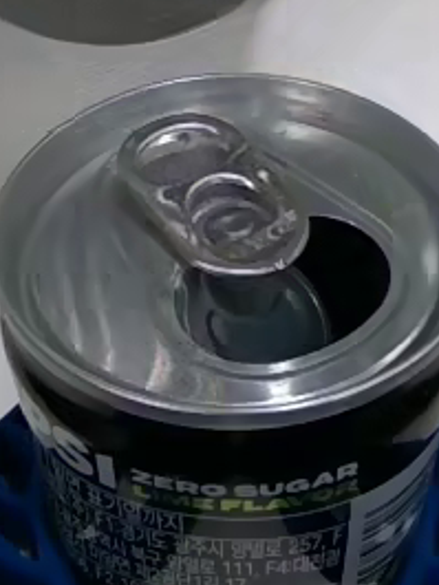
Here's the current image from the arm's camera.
**Could you estimate how far point <98, 36> is from the camera? Measure in centimetres. Answer in JSON.**
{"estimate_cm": 30.2}

**Where along the depth axis is point <34, 18>, counting from the camera? Measure in centimetres. Answer in JSON.**
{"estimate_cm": 29.6}

**Report the depth value at point <14, 5>. Measure in centimetres. Answer in JSON.**
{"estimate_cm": 29.0}

